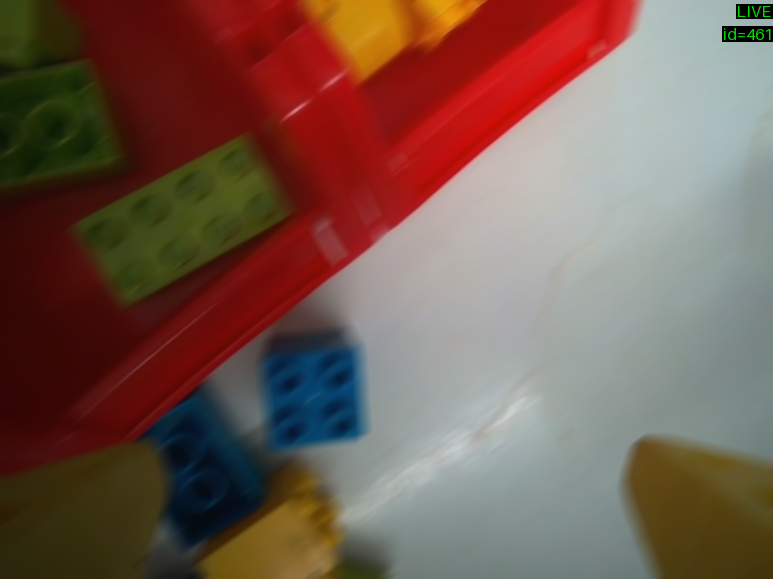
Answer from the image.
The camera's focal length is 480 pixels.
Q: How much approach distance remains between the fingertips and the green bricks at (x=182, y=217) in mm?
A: 81
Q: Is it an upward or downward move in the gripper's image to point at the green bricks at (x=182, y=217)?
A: up
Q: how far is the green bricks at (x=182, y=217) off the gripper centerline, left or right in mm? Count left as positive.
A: 69
